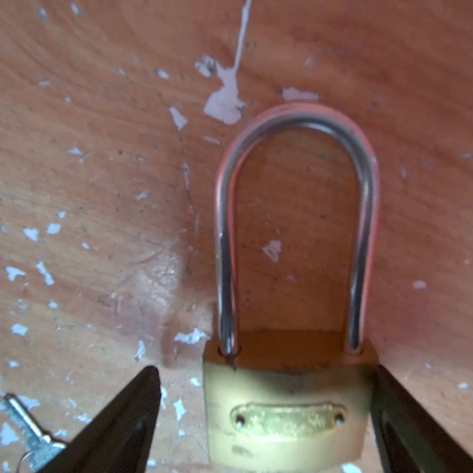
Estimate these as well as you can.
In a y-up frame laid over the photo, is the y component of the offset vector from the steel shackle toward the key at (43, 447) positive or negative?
negative
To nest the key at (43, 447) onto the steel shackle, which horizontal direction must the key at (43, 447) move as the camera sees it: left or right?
right
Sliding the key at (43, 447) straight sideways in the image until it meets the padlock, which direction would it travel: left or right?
right
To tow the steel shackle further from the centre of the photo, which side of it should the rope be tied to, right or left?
right
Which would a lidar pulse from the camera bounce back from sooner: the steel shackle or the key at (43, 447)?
the steel shackle
